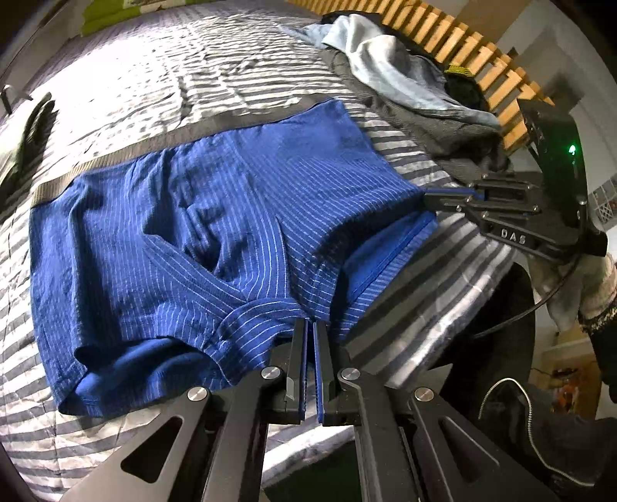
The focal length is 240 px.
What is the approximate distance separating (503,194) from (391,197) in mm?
106

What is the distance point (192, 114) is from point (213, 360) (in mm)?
267

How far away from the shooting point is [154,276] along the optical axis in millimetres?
144

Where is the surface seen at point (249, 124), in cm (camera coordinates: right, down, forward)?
(-6.9, -15.8, 23.2)

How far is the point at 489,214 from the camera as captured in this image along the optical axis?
0.465ft

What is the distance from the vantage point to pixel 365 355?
17.6cm

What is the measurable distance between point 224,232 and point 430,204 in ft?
0.63

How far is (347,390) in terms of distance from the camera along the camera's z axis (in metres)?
0.07

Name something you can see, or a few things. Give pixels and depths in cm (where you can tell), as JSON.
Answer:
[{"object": "striped bed cover", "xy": [174, 66]}, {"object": "blue pinstriped boxer shorts", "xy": [201, 239], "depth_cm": 16.2}, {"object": "wooden slatted headboard", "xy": [463, 43]}]

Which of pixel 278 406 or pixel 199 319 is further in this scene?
pixel 199 319

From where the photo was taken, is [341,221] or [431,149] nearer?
[341,221]

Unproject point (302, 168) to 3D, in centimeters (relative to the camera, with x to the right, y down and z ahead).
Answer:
(-0.6, -8.7, 20.6)

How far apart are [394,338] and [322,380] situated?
0.435ft

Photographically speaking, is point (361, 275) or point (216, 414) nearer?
point (216, 414)

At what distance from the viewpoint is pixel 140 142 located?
0.19 meters

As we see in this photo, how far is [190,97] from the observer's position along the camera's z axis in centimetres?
22.7

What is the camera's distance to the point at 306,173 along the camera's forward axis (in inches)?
8.01

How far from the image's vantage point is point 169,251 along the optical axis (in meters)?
0.15
